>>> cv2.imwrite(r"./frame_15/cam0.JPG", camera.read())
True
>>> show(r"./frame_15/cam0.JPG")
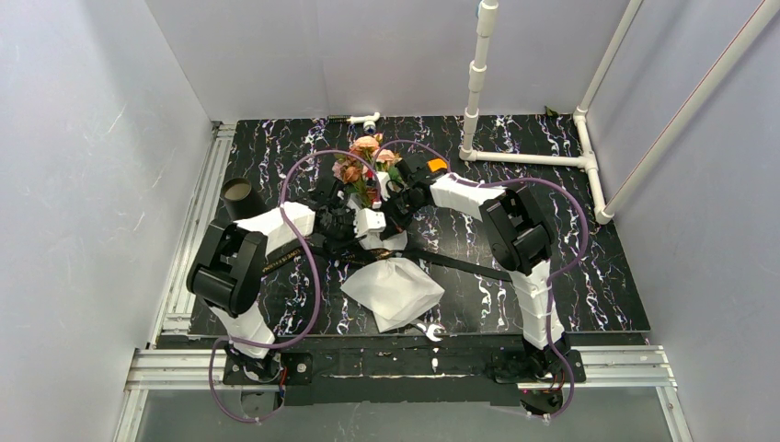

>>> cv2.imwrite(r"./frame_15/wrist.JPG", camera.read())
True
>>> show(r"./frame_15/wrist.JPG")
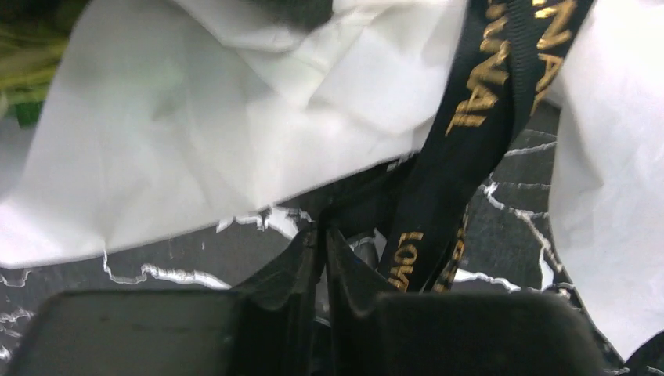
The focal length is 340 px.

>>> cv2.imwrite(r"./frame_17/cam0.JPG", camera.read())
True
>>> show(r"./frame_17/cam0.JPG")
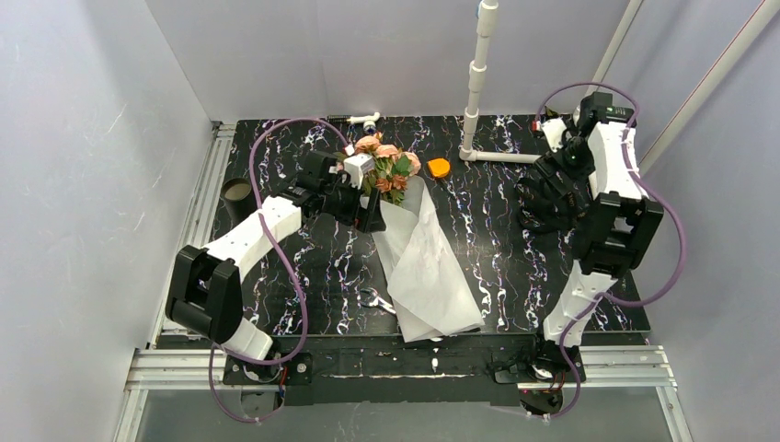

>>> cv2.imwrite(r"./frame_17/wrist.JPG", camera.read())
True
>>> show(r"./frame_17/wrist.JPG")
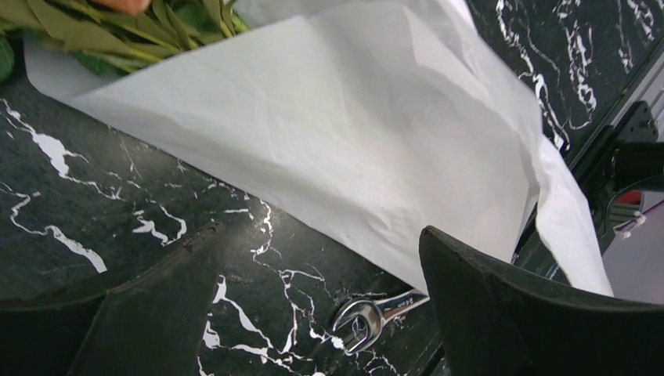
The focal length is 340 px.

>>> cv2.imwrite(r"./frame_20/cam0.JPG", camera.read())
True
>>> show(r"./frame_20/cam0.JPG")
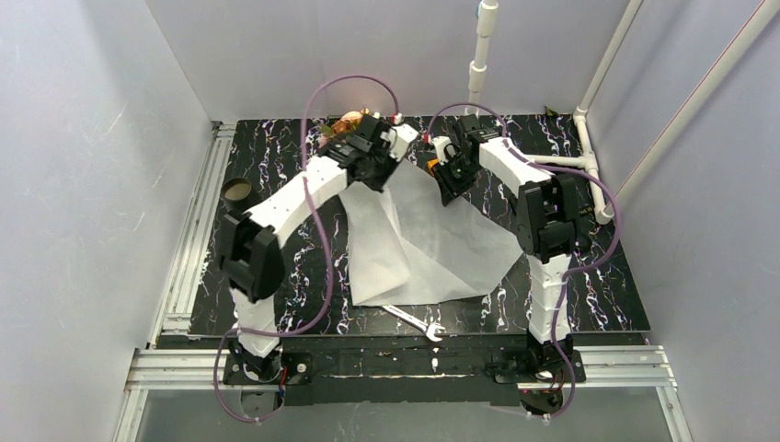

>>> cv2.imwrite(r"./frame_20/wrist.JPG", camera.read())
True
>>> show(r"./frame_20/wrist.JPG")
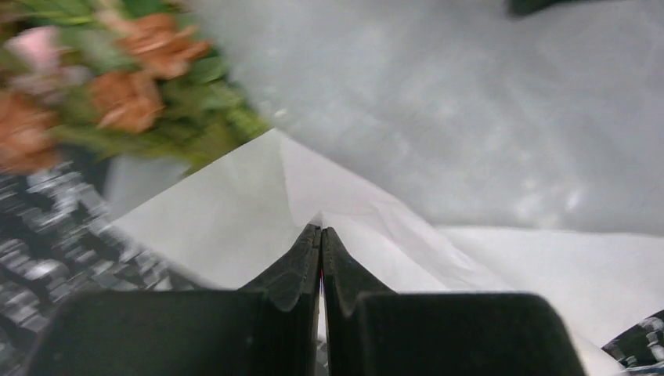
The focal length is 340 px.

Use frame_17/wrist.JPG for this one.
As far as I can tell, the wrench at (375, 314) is 30.7 centimetres from the camera.
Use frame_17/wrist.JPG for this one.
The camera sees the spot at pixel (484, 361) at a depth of 8.8 centimetres.
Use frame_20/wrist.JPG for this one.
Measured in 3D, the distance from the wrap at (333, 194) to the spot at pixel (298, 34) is 13.3 centimetres.
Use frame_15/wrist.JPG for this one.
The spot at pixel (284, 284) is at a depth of 8.2 centimetres.
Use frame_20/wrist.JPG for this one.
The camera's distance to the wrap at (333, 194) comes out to 29.3 centimetres.
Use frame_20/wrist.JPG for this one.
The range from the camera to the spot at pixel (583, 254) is 28.1 centimetres.
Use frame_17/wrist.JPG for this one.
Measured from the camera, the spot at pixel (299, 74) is 21.5 centimetres away.
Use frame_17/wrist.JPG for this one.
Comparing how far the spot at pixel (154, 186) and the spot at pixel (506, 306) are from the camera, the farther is the spot at pixel (154, 186).
